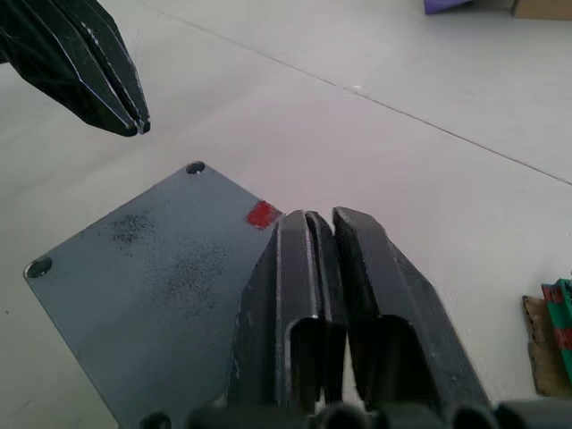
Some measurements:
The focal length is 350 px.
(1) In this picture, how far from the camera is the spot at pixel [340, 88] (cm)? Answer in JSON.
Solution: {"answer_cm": 29.2}
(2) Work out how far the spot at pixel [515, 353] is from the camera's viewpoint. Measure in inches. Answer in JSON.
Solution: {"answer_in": 5.6}
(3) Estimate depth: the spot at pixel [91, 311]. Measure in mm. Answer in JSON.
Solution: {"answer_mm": 95}
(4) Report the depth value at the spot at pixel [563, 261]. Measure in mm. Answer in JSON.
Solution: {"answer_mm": 168}
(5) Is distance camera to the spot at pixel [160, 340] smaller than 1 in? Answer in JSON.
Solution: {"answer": false}
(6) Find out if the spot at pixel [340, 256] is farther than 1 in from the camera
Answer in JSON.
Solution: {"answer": true}
